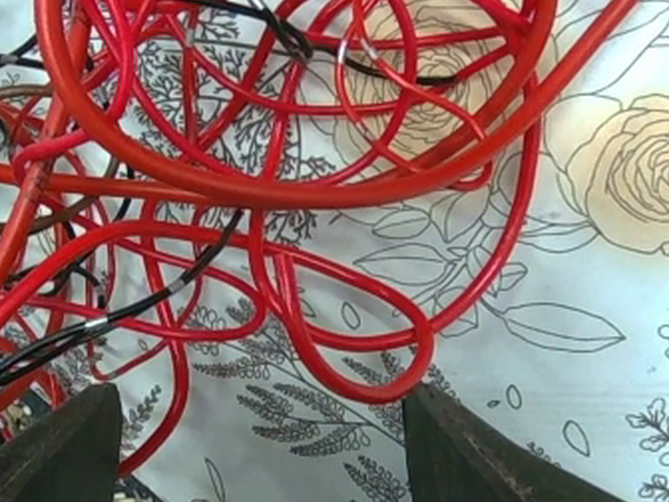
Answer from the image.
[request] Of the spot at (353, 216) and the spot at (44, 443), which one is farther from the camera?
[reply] the spot at (353, 216)
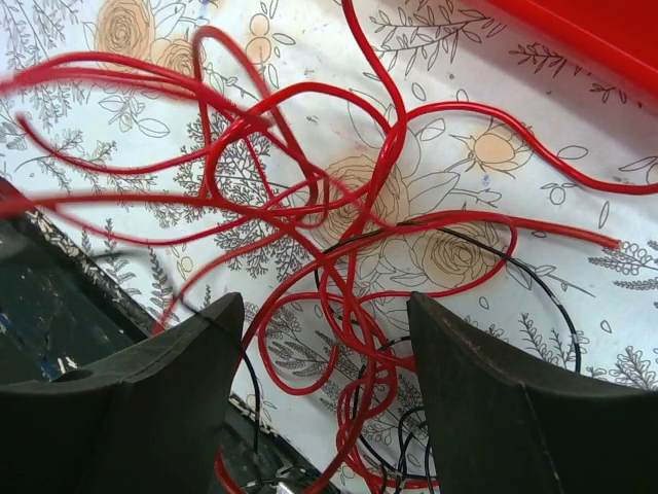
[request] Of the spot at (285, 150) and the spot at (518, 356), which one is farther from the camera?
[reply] the spot at (285, 150)
